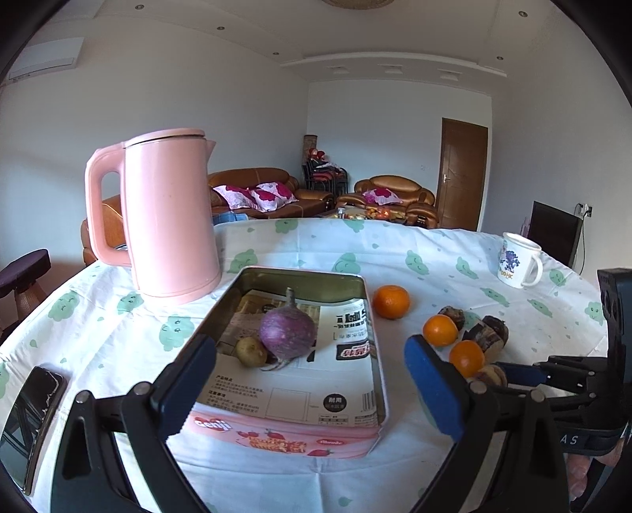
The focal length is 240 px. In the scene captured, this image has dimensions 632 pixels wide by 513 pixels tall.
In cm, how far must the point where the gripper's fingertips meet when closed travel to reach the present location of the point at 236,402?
10.0

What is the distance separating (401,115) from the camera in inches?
135.18

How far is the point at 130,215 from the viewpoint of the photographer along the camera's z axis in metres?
0.24

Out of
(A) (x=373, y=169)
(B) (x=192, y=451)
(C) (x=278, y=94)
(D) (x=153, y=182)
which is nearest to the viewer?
(B) (x=192, y=451)

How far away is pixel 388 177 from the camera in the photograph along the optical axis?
366.6cm

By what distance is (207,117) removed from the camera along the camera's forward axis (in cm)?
232.3

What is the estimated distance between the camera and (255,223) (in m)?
0.45

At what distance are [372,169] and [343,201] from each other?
46.75 inches

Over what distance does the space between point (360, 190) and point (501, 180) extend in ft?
7.99

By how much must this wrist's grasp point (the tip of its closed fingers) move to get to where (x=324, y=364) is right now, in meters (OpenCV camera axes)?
(0.014, 0.054, 0.084)

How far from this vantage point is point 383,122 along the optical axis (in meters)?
3.62

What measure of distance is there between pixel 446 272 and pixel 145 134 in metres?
0.54

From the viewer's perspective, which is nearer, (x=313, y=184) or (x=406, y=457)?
(x=406, y=457)

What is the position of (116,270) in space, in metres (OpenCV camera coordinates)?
(-0.334, 0.001, 0.322)

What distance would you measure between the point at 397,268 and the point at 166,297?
1.233 feet

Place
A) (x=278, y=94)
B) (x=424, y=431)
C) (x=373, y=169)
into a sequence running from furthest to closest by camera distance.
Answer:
(x=373, y=169) > (x=278, y=94) > (x=424, y=431)

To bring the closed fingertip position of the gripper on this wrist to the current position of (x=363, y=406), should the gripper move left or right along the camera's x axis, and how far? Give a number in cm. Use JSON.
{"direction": "right", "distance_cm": 4.4}

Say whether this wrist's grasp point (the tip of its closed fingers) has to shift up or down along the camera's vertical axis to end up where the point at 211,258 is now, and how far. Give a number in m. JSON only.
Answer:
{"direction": "up", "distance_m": 0.052}

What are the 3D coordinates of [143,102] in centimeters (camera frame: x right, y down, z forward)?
(-165.9, -168.1, 153.7)

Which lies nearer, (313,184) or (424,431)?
(424,431)

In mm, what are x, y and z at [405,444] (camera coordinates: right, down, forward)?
(72, 130, 135)

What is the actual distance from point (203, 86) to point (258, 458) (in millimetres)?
3300

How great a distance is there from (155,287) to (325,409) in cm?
26.1

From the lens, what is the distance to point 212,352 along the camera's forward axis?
0.10 metres

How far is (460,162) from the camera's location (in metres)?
3.32

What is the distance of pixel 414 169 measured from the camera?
3.72 meters

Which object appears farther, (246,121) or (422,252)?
(246,121)
